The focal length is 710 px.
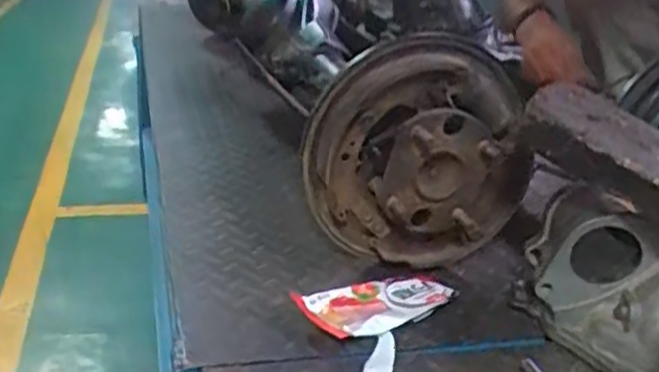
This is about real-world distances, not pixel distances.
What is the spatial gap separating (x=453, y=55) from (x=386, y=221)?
0.20 meters

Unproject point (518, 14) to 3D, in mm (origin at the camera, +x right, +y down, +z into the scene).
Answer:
(304, -275, 1136)

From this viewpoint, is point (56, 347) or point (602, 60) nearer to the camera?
point (602, 60)

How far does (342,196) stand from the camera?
30.38 inches

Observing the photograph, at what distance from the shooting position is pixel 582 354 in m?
0.69

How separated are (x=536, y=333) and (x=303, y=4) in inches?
35.75

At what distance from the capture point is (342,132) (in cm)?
75.9

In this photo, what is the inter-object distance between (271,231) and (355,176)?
21.4 centimetres

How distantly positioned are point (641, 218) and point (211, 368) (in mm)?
420

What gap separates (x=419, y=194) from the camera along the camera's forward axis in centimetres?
77.4

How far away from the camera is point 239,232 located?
3.039 feet

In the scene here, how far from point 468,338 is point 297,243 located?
11.05 inches

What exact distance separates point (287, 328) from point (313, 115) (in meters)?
0.23

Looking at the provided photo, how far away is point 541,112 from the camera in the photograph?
0.63 meters

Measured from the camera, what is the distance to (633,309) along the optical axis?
649mm

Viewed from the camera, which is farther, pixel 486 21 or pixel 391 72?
pixel 486 21

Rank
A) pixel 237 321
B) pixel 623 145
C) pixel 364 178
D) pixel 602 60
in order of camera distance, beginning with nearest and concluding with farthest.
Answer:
pixel 623 145 → pixel 237 321 → pixel 364 178 → pixel 602 60

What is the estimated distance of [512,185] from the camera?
31.79 inches

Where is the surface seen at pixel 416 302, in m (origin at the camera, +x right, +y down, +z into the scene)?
(0.093, 0.124, 0.752)

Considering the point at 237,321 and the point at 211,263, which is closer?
the point at 237,321

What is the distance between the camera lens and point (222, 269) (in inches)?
32.57

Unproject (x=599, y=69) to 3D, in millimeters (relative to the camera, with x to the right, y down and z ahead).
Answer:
(469, -202, 1227)

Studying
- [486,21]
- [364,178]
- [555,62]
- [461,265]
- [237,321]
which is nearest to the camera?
[237,321]
